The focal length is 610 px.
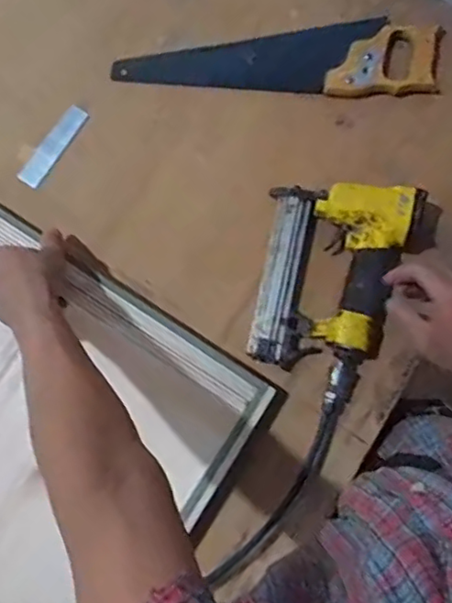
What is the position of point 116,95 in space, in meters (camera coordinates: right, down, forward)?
(-0.137, -0.259, 0.753)

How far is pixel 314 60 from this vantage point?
29.64 inches

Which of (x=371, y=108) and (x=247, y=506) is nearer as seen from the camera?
(x=247, y=506)

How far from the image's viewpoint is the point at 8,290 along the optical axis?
0.572 metres

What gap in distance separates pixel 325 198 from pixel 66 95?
1.156 feet

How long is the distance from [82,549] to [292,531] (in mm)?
360

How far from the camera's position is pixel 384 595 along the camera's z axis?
1.023 feet

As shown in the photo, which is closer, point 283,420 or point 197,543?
point 197,543

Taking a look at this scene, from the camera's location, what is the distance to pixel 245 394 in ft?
2.198

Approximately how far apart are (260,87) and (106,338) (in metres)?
0.369

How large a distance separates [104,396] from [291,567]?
0.603ft

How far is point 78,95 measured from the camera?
75.8cm

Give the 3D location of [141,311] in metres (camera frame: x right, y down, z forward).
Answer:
(-0.095, 0.011, 0.684)

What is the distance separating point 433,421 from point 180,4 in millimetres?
605

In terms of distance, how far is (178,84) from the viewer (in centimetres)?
75.7

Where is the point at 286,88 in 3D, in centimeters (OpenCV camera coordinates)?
(7.6, -26.9, 76.1)

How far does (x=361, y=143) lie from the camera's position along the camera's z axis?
0.772m

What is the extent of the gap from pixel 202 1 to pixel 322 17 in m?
0.158

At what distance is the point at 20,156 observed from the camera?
0.751m

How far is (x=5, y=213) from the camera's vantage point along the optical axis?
702 millimetres
